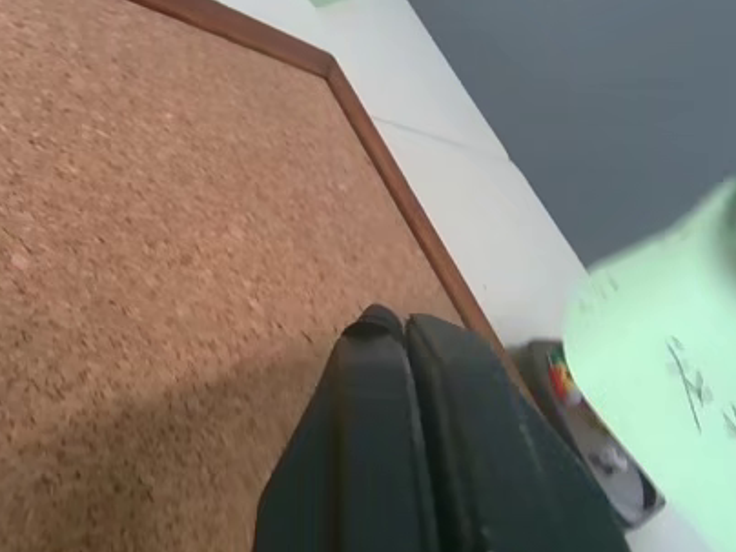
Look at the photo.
Work out which of the spot at pixel (x=188, y=37) and the spot at pixel (x=170, y=245) is closer to the camera. -> the spot at pixel (x=170, y=245)
How far is the spot at pixel (x=82, y=11) from me, looking through this camera? Roughly is fine. -> around 195 mm
Find the distance between the spot at pixel (x=330, y=265) and the camera. Roughly is fine. -> around 223 mm
i need the depth for the spot at pixel (x=188, y=306)
Roughly is fine. -> around 161 mm
